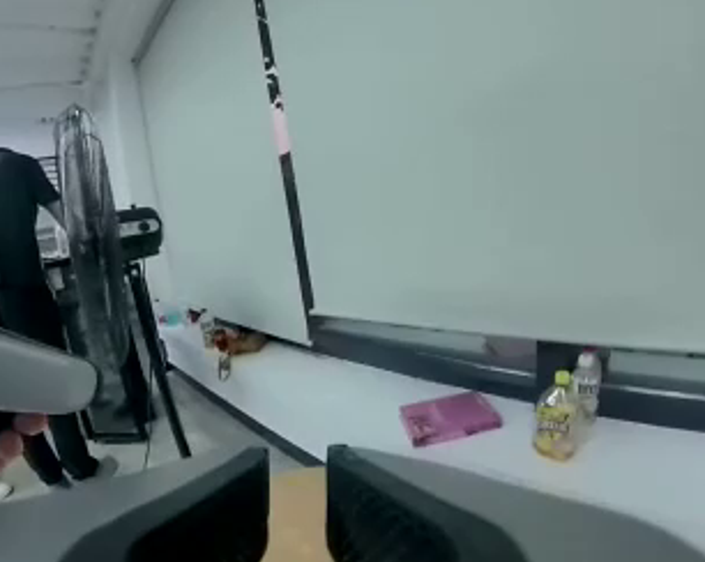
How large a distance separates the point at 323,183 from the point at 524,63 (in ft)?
2.328

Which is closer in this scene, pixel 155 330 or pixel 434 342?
pixel 155 330

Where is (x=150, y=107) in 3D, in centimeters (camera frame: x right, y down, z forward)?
(-144.8, -130.5, 213.7)

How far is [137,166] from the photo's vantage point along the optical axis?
2.348m

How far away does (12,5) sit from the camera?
1.283m

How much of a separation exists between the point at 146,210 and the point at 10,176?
2.759 ft

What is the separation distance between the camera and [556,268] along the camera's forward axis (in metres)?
0.752

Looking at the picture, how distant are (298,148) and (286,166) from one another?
104 millimetres

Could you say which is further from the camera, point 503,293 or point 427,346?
point 427,346

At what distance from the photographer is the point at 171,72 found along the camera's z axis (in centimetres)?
179.3

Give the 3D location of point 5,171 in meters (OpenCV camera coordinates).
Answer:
(-1.410, -0.466, 0.980)

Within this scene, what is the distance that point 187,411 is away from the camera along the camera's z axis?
196.0cm

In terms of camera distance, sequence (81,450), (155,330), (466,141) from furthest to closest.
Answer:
(81,450) > (155,330) > (466,141)

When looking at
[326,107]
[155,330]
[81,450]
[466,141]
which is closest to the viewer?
[466,141]

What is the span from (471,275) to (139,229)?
2.993 feet

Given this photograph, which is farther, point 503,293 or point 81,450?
point 81,450

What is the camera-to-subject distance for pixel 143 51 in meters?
2.058

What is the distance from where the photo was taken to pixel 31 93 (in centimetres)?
229.2

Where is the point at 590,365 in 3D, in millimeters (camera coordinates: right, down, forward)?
(546, 187, 728)

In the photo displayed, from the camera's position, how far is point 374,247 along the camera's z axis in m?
1.095

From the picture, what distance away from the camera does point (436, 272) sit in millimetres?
967

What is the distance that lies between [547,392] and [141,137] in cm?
299.3

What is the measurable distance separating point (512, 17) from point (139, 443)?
235.2 centimetres
